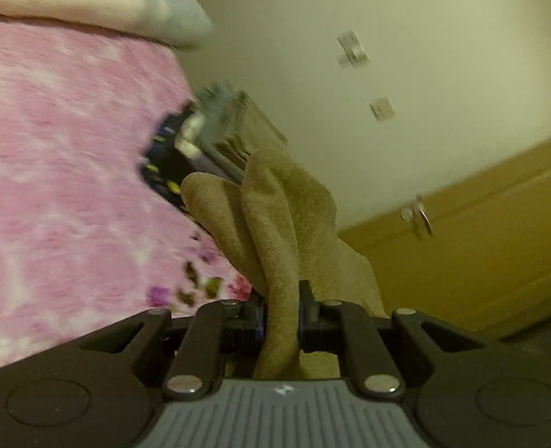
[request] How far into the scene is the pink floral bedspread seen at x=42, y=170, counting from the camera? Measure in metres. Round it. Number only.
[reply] 0.4
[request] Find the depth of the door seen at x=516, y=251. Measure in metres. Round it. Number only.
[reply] 1.3
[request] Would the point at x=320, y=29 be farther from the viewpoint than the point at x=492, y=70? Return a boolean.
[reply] true
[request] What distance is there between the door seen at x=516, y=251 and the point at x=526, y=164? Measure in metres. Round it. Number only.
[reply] 0.4
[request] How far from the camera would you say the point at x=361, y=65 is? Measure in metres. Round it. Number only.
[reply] 1.5
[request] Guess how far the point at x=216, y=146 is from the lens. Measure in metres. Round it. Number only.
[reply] 0.6
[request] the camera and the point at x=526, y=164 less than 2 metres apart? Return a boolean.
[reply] true
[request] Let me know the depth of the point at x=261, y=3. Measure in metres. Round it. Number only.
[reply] 1.6
